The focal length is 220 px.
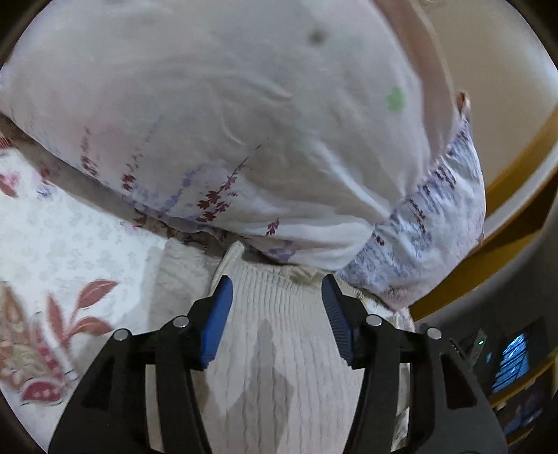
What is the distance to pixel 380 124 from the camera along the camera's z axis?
129mm

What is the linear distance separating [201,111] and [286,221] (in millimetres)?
111

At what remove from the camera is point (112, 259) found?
0.398ft

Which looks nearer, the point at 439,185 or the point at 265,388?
the point at 265,388

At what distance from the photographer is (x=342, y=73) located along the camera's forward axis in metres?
0.098

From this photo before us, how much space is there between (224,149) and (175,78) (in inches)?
2.02

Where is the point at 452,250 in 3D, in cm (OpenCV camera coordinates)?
(38.4, 4.9, 35.4)

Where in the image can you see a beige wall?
(488, 70)

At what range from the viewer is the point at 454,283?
1.254 m

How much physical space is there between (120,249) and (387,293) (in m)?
0.475

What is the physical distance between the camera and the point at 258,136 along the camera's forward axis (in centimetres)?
11.3

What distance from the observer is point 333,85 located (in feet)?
0.332

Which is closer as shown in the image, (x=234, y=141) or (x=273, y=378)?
(x=234, y=141)

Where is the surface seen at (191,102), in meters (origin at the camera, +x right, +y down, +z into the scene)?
(-0.045, -0.065, 0.090)

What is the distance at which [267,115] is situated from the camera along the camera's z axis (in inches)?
4.14

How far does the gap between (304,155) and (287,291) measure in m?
0.152

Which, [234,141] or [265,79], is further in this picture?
[234,141]

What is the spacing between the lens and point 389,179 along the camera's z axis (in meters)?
0.185
